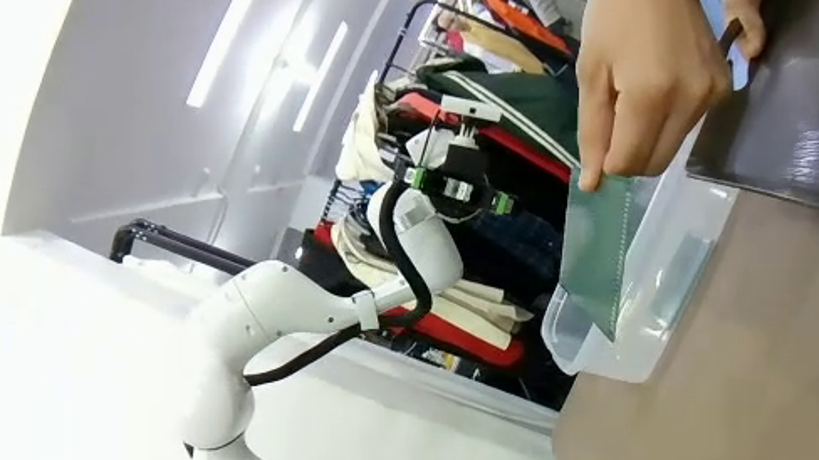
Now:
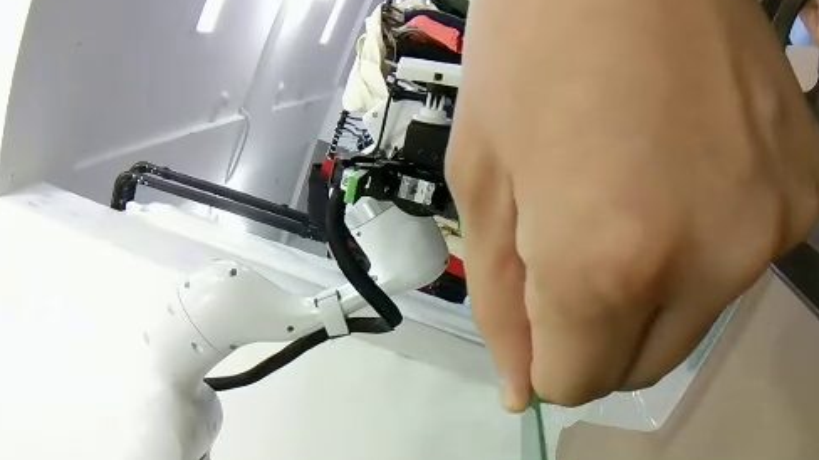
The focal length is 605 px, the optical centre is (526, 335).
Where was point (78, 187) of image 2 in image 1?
[76, 238]
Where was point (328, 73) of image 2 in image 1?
[299, 161]
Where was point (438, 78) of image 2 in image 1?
[472, 111]
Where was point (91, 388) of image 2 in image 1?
[80, 433]
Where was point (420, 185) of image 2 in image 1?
[461, 186]
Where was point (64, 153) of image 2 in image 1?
[64, 205]
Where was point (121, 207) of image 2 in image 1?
[119, 260]
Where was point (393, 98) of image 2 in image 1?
[434, 127]
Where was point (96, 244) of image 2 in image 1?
[98, 289]
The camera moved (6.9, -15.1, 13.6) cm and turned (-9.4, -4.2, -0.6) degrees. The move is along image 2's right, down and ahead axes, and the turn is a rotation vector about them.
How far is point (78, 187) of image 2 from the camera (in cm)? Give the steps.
In image 1: (76, 238)
Lens distortion: too large to triangulate
Depth by eye ~ 194.6 cm
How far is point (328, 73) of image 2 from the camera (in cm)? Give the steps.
In image 1: (299, 161)
Lens distortion: too large to triangulate
Depth by eye ~ 517.8 cm
